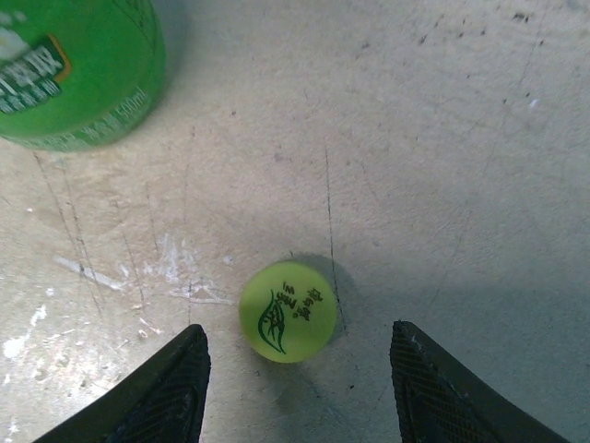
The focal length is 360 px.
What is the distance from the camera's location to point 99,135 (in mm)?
112

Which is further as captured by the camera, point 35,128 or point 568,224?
point 568,224

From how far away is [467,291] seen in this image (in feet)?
0.386

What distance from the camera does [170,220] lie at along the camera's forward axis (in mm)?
121

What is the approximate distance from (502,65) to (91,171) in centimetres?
15.1

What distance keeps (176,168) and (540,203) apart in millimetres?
125

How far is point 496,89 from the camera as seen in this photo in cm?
12.8

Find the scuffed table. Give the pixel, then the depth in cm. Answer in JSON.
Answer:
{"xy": [442, 138], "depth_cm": 12.5}

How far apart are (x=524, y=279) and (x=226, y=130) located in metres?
0.112

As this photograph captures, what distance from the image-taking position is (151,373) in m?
0.067

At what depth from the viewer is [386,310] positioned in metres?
0.117

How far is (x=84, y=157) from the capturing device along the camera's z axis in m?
0.125

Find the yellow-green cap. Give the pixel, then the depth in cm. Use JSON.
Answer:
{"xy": [287, 311], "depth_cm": 10.8}

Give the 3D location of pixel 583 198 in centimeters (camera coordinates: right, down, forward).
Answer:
(9.8, -0.7, 12.2)

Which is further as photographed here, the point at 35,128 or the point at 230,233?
the point at 230,233

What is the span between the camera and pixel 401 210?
0.122 meters

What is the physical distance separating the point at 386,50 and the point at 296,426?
0.132m

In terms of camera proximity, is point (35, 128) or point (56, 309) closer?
point (35, 128)

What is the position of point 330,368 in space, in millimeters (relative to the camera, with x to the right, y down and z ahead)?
(11, 47, 115)
